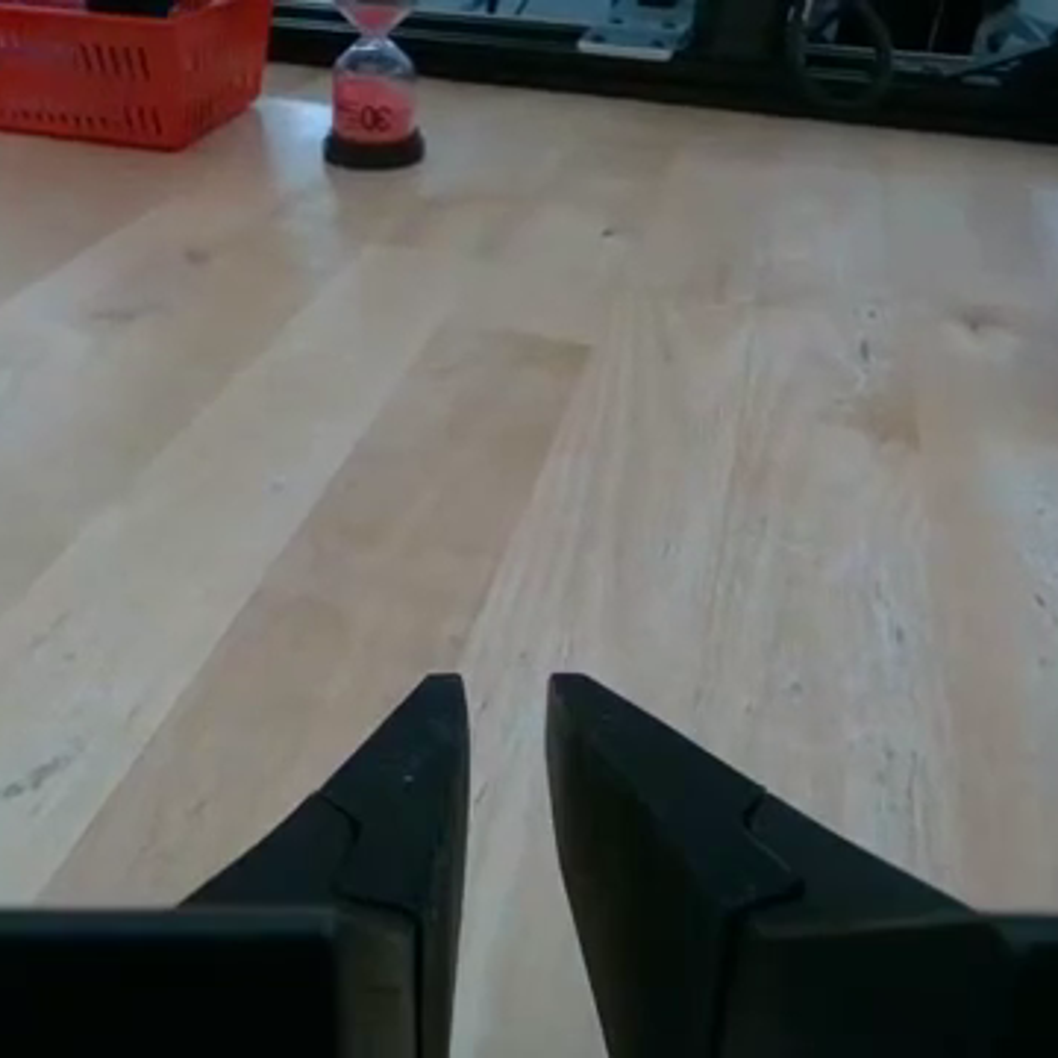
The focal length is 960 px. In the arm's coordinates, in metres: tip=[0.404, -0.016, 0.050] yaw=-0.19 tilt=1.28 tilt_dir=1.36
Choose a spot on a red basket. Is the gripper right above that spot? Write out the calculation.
Red basket: pixel (113, 77)
Going straight down, the gripper lands at: (461, 959)
Gap right in the image ≈ -0.140 m
Gap up in the image ≈ 0.377 m
Image right, in the arm's axes = (cos(yaw), sin(yaw)) = (cos(-0.19), sin(-0.19)) = (0.982, -0.189)
Image up, in the arm's axes = (-sin(yaw), cos(yaw)) = (0.189, 0.982)
Move = gap right · image right + gap up · image up = -0.140 · (0.982, -0.189) + 0.377 · (0.189, 0.982) = (-0.066, 0.397) m
New position = tip + move = (0.404, -0.016) + (-0.066, 0.397) = (0.338, 0.381) m
Distance to move = √((-0.066)² + 0.397²) = 0.402 m
Lined up (within 0.02 m)? 0.402 ≥ 0.02, so no
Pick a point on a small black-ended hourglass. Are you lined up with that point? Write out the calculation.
Small black-ended hourglass: pixel (374, 142)
Going straight down, the gripper lands at: (461, 959)
Gap right in the image ≈ -0.025 m
Gap up in the image ≈ 0.356 m
Image right, in the arm's axes = (cos(yaw), sin(yaw)) = (cos(-0.19), sin(-0.19)) = (0.982, -0.189)
Image up, in the arm's axes = (-sin(yaw), cos(yaw)) = (0.189, 0.982)
Move = gap right · image right + gap up · image up = -0.025 · (0.982, -0.189) + 0.356 · (0.189, 0.982) = (0.043, 0.354) m
New position = tip + move = (0.404, -0.016) + (0.043, 0.354) = (0.447, 0.338) m
Distance to move = √(0.043² + 0.354²) = 0.357 m
Lined up (within 0.02 m)? 0.357 ≥ 0.02, so no
